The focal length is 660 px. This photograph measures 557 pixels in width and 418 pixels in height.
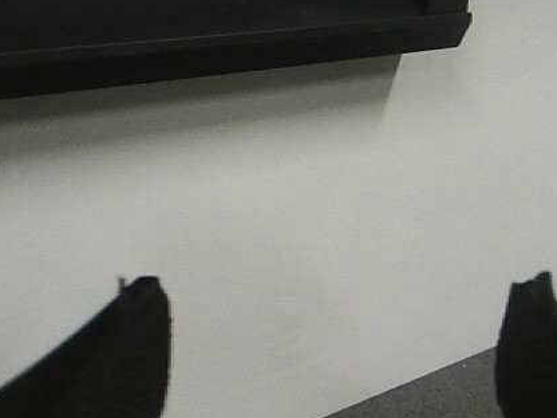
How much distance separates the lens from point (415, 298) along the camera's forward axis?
0.565 metres

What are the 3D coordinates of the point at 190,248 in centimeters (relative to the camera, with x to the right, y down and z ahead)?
(-5.9, 2.6, 45.9)

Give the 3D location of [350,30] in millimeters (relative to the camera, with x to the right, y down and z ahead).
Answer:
(42, -107, 384)

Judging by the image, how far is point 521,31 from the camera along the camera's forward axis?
531 millimetres

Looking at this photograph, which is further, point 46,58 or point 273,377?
point 273,377

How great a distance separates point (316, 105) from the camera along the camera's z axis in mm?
470

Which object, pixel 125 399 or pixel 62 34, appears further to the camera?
pixel 62 34

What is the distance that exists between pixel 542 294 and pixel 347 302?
0.436 metres

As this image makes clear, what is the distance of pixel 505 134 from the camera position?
55.8 centimetres

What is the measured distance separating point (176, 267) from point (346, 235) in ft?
0.437

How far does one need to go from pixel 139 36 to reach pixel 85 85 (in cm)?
3.7

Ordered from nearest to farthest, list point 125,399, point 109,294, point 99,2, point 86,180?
point 125,399 < point 99,2 < point 86,180 < point 109,294

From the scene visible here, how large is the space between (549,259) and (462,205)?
0.136 metres

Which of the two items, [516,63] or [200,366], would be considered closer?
[200,366]

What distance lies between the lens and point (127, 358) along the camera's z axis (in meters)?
0.093

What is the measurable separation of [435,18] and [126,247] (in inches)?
9.71

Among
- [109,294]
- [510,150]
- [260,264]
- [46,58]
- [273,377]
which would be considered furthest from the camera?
[510,150]

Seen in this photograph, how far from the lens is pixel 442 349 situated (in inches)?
23.49

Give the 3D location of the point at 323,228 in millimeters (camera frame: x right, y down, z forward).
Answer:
(34, 15, 502)

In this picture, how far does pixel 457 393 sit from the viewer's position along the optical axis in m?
0.563

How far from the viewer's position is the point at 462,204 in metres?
0.559

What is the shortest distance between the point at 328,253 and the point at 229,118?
0.136 metres

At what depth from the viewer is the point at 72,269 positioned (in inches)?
16.89
